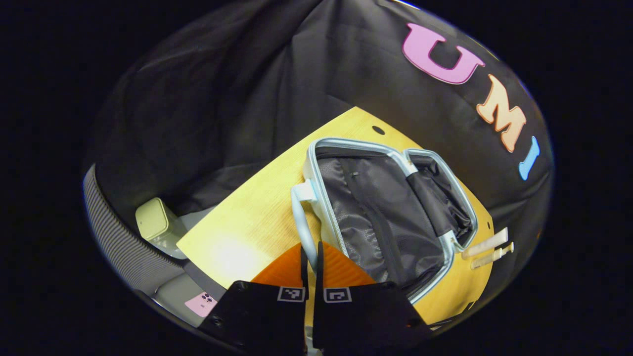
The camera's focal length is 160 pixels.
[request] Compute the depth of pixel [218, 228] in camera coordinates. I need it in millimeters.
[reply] Around 175 millimeters.
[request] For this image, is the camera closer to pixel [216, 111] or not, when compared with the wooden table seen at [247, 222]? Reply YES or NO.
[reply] NO
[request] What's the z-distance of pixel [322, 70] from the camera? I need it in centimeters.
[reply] Maybe 55.0 centimeters.
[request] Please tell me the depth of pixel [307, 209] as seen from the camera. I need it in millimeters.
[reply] The camera is 233 millimeters from pixel [307, 209].
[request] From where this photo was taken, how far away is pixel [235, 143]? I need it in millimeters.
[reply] Roughly 672 millimeters from the viewpoint.
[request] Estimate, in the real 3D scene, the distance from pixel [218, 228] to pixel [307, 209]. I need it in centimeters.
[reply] Just about 13.4 centimeters.
